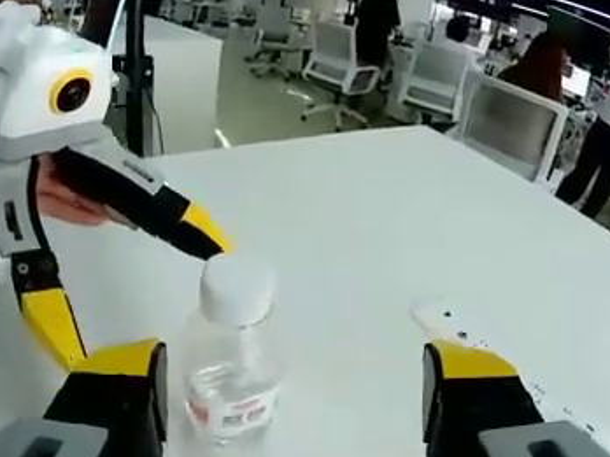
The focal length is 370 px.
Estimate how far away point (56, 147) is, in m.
0.17
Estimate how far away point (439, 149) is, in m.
0.86
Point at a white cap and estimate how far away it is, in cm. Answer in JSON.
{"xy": [237, 281], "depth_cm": 14.8}
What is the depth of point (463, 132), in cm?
156.7
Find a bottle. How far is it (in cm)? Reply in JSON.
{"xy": [234, 372], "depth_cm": 15.8}
